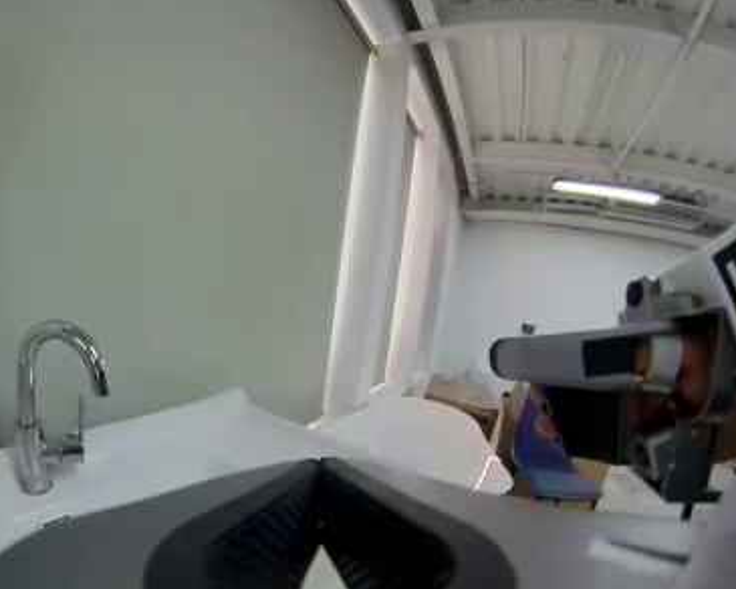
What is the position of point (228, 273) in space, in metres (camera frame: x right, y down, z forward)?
(-0.399, -0.066, 0.817)

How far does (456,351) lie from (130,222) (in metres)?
4.36

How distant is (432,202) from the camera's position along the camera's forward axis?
249.6 cm

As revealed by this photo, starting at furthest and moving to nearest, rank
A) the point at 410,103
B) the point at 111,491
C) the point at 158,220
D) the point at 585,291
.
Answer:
1. the point at 585,291
2. the point at 410,103
3. the point at 158,220
4. the point at 111,491

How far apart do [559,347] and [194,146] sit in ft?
2.74

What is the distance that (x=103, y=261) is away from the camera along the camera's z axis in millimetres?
472

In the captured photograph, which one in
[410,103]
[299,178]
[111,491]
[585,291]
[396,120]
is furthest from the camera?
[585,291]

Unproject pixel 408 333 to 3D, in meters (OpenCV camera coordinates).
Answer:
(0.325, 0.311, 2.435)

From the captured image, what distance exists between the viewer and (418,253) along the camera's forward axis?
2484mm

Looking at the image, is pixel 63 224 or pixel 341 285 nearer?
pixel 63 224

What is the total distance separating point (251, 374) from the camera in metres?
0.95

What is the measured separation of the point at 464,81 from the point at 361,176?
1549mm

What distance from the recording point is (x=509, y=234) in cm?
426.2

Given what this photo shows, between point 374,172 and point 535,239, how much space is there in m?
3.48

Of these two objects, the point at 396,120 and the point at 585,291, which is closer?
the point at 396,120

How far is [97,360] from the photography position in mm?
246

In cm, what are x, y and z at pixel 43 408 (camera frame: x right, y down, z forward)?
(-60.4, 21.3, 35.1)

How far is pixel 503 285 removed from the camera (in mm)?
4248

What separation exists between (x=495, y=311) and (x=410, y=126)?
287.4 cm

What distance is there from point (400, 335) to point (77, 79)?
236.6 centimetres

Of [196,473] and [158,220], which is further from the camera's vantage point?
[158,220]

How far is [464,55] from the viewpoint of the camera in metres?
1.94

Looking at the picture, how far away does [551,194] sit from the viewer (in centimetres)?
374.3
